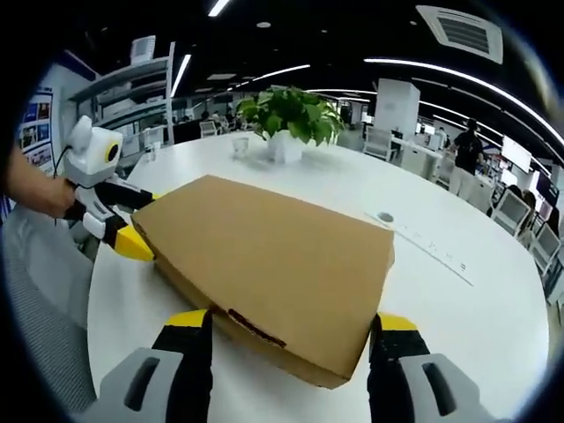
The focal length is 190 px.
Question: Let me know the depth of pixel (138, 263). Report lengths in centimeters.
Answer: Approximately 23.0 centimeters

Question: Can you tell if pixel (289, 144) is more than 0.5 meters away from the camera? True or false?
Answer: True

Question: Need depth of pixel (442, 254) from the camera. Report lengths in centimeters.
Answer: Approximately 28.2 centimeters

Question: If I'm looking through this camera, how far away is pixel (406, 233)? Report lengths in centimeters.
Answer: Approximately 33.7 centimeters

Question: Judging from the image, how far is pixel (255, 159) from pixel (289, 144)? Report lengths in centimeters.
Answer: Approximately 16.0 centimeters

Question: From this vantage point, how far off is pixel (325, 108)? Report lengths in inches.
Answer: Approximately 21.2 inches

